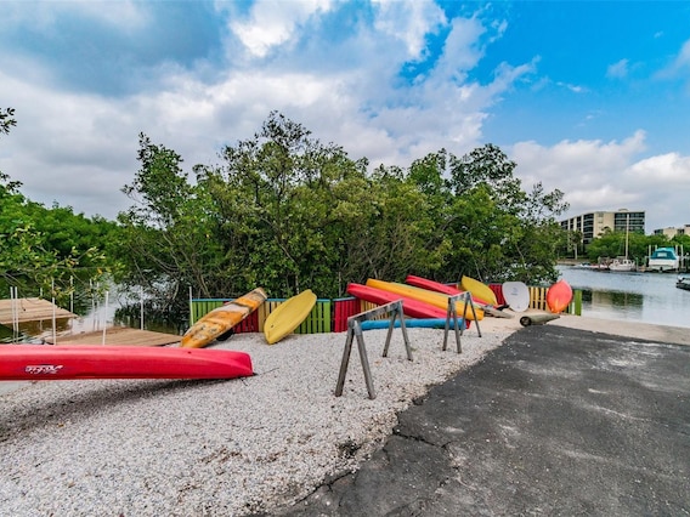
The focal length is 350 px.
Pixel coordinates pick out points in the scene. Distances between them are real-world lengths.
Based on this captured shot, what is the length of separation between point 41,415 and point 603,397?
6.31 meters

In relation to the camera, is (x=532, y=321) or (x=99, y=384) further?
(x=532, y=321)

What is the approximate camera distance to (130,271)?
12.6m

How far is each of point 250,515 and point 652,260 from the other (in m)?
70.3

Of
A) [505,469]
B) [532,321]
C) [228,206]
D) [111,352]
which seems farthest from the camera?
[228,206]

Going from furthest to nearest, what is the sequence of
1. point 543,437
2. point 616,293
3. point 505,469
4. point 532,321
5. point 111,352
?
1. point 616,293
2. point 532,321
3. point 111,352
4. point 543,437
5. point 505,469

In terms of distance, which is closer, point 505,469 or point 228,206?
point 505,469

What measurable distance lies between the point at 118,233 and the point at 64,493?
11.0m

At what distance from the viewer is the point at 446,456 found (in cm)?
281

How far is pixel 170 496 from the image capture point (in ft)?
7.67

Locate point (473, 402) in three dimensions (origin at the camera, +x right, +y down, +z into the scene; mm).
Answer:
(1427, 1600, 3900)

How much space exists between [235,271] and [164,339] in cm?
282

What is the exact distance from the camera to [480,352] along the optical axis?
5988mm

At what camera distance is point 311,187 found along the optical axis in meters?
10.7

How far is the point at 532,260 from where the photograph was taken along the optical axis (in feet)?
51.4

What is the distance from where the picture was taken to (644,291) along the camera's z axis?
1165 inches

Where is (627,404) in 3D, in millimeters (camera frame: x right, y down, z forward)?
(3107, 1609, 3843)

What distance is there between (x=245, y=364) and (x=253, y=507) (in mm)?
2768

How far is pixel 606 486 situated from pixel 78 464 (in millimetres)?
3953

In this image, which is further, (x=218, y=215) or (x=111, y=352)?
(x=218, y=215)

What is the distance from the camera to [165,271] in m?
12.0

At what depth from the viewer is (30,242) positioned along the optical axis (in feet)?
13.9

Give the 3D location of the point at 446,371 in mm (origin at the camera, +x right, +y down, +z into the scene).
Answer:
(1427, 1595, 4932)
